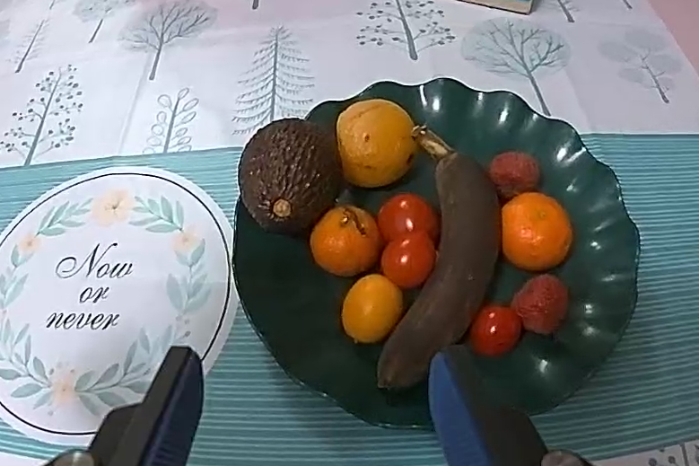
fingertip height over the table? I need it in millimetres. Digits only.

158

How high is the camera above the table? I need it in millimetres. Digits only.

284

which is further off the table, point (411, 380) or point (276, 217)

point (276, 217)

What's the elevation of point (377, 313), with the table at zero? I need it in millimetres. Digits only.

28

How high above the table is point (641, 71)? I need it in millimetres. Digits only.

0

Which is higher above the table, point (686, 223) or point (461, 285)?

point (461, 285)

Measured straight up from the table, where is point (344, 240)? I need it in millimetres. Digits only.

35

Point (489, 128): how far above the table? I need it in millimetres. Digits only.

15

